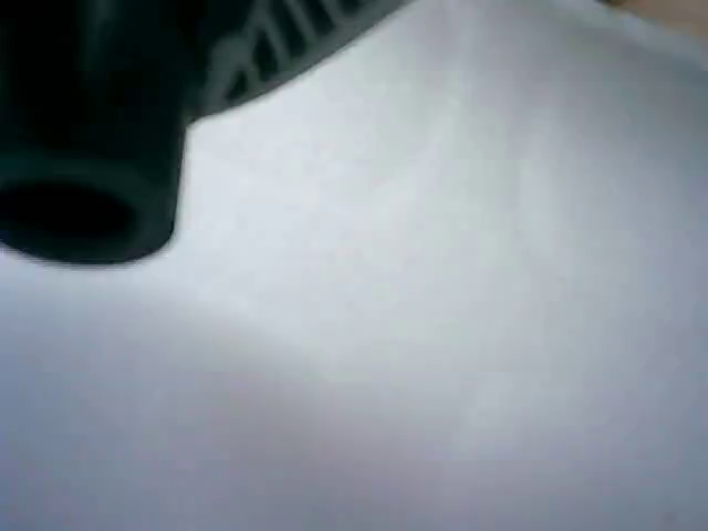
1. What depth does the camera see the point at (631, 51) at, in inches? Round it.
6 inches
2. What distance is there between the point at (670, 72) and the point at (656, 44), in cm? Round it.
1 centimeter
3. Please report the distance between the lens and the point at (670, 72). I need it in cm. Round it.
14 centimeters
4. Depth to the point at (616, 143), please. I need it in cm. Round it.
15 centimeters
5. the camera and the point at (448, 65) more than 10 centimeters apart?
yes
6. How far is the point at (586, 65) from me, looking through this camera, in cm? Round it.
14 centimeters
